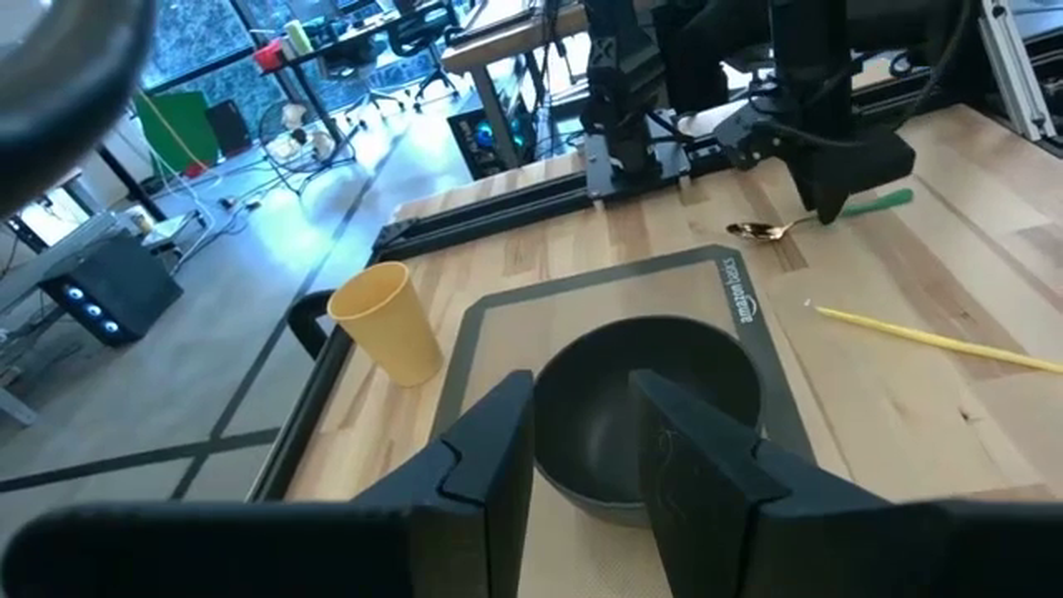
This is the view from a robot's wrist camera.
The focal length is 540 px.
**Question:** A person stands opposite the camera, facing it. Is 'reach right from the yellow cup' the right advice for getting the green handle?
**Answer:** No

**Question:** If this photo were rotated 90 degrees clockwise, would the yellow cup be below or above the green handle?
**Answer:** Above

